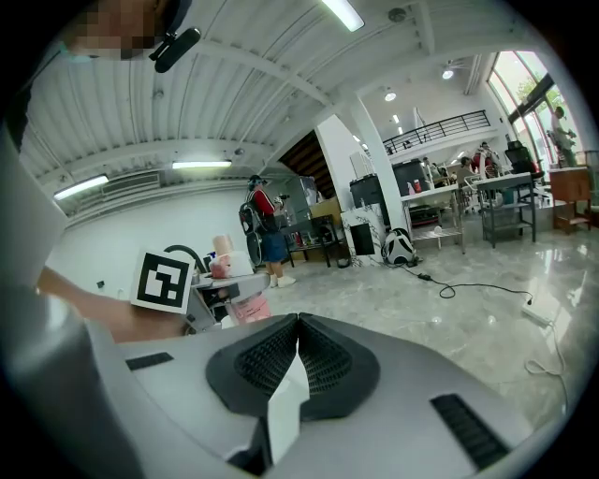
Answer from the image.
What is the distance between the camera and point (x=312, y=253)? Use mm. 3039 millimetres
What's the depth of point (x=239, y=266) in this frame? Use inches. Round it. 8 inches
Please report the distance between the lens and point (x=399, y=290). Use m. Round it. 1.09 metres
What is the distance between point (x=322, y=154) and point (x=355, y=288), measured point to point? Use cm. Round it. 314 centimetres
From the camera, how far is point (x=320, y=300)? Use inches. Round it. 55 inches
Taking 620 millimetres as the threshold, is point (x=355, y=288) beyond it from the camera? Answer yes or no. yes
